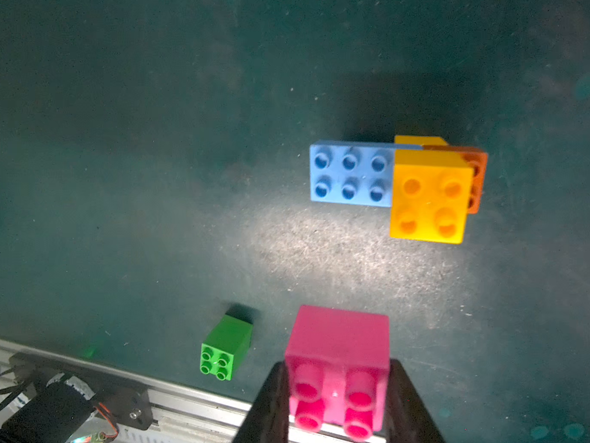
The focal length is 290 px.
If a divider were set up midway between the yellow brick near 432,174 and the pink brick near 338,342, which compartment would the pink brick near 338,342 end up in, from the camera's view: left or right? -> Left
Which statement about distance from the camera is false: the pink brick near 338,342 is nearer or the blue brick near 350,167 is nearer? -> The blue brick is nearer
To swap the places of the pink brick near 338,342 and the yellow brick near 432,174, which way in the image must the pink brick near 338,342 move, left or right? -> Right
